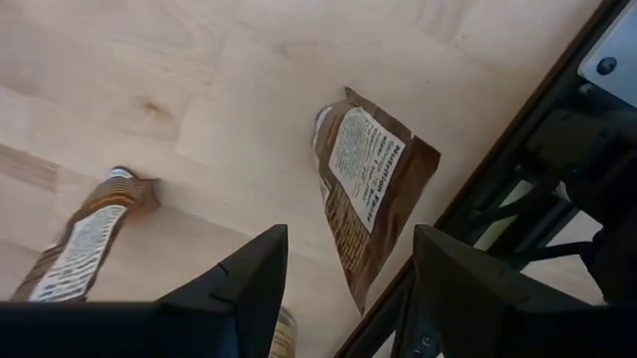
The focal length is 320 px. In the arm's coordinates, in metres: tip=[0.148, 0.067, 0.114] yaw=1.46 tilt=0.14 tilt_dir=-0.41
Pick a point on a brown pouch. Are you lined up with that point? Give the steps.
Brown pouch: at (370, 189)
Where the gripper would land: (347, 174)
Error right in the picture ≈ 0.009 m
Error up in the picture ≈ 0.002 m
Picture right, in the arm's axes = (cos(yaw), sin(yaw)) = (cos(1.46), sin(1.46)) = (0.111, 0.994)
Picture up, in the arm's axes = (-sin(yaw), cos(yaw)) = (-0.994, 0.111)
Move = error right × picture right + error up × picture up = 0.009 × (0.111, 0.994) + 0.002 × (-0.994, 0.111) = (-0.001, 0.009) m
Goal = tip + move = (0.148, 0.067) + (-0.001, 0.009) = (0.147, 0.076) m
Distance to move = √((-0.001)² + 0.009²) = 0.009 m
Lined up (within 0.02 m)? 0.009 < 0.02, so yes
